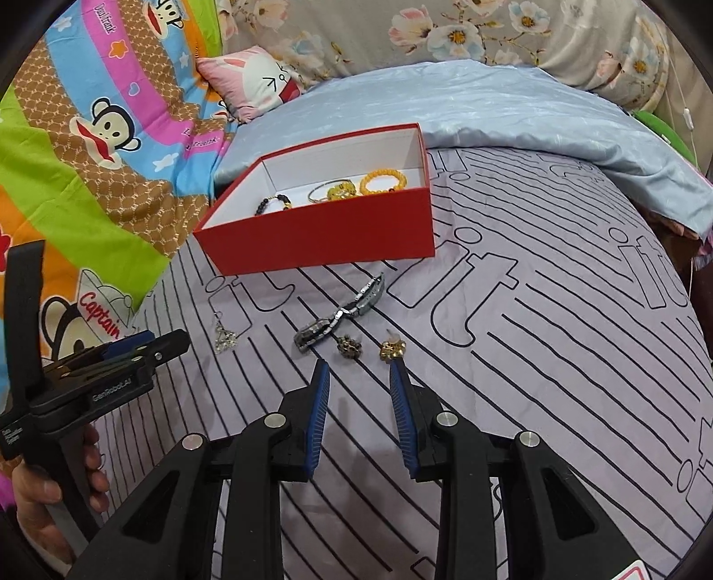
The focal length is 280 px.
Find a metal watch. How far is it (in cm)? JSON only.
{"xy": [343, 310], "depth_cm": 20.6}
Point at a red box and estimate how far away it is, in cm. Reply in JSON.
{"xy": [325, 239], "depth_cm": 22.5}
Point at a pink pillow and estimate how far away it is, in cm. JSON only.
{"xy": [253, 80], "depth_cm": 69.3}
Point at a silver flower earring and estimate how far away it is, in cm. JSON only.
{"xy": [222, 337], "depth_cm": 23.0}
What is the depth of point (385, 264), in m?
0.234
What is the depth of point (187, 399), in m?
0.196
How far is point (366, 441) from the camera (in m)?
0.151
